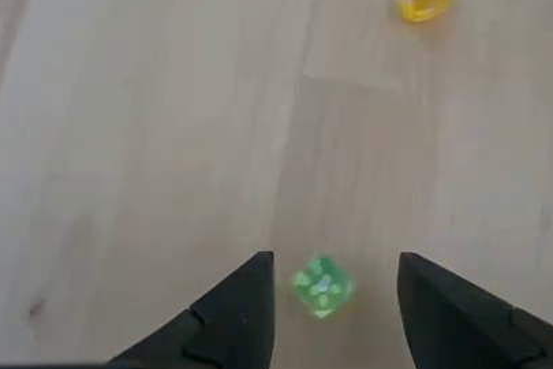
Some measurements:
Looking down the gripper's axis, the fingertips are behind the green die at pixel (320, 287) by 0.5in.
